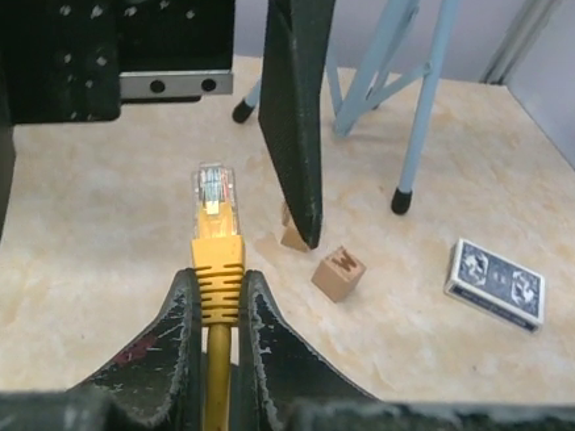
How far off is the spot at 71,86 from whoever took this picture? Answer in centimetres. 19.7
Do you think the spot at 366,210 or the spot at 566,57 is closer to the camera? spot at 366,210
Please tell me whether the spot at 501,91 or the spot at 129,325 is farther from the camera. spot at 501,91
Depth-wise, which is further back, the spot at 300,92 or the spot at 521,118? spot at 521,118
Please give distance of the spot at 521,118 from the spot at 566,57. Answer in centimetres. 10.7
